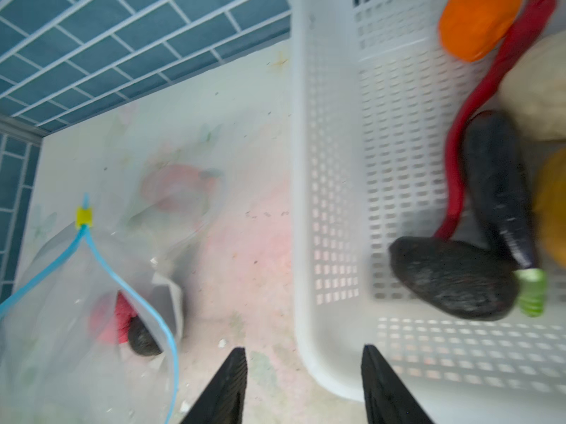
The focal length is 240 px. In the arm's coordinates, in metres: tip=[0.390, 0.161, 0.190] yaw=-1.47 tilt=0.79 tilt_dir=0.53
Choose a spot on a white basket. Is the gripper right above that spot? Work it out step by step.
White basket: pixel (304, 184)
Where the gripper would land: (361, 311)
Error right in the image: about -0.021 m
Error up in the image: about 0.095 m
Image right, in the arm's axes = (cos(yaw), sin(yaw)) = (cos(-1.47), sin(-1.47)) = (0.101, -0.995)
Image up, in the arm's axes = (-sin(yaw), cos(yaw)) = (0.995, 0.101)
Move = error right * image right + error up * image up = -0.021 * (0.101, -0.995) + 0.095 * (0.995, 0.101) = (0.092, 0.030) m
New position = tip + move = (0.390, 0.161) + (0.092, 0.030) = (0.482, 0.191) m
Length of the move = sqrt(0.092^2 + 0.030^2) = 0.097 m
Lined up (within 0.02 m)? 0.097 >= 0.02, so no
